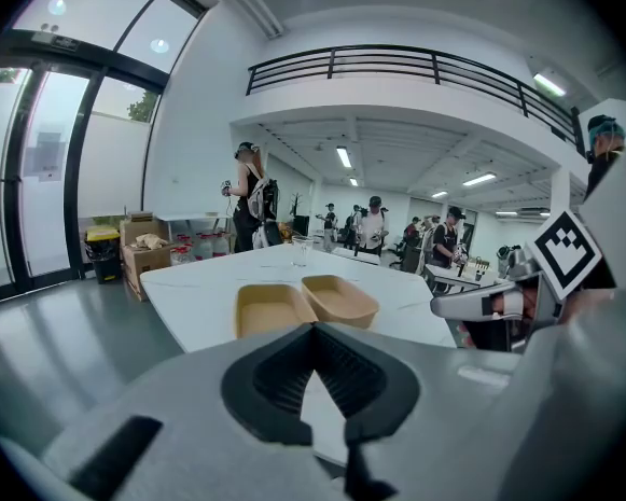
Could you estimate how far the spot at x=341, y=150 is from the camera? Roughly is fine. About 2.9 meters.
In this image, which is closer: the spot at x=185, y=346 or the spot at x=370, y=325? The spot at x=185, y=346.
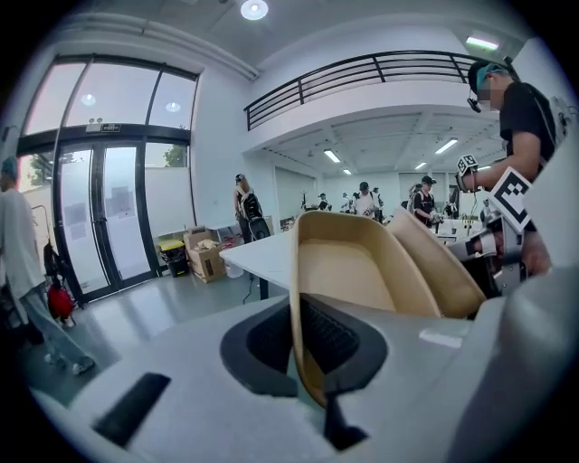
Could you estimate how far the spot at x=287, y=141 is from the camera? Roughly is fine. About 3.1 meters.
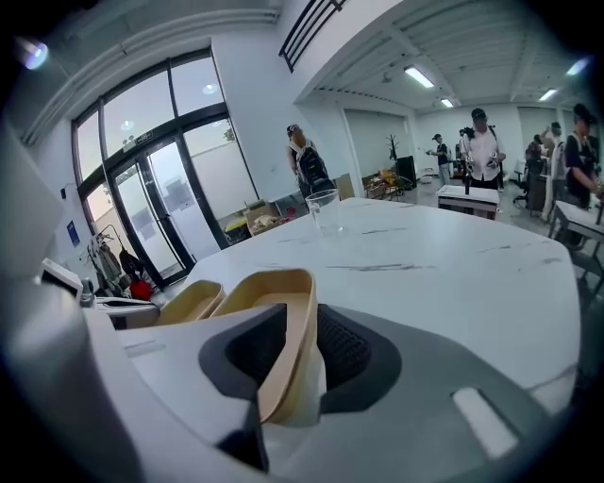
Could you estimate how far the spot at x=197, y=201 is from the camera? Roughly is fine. About 2.1 meters.
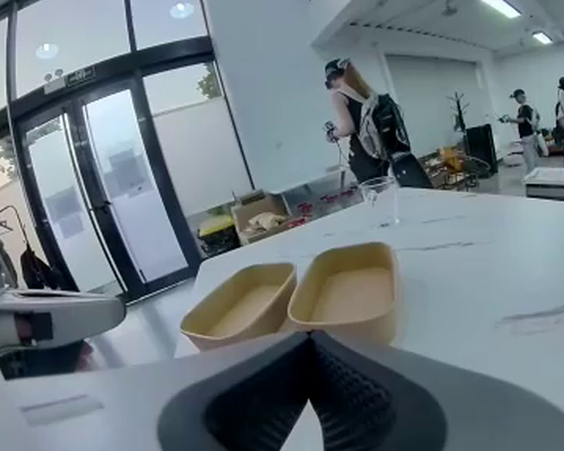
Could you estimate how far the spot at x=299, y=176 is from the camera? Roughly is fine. About 2.8 meters.
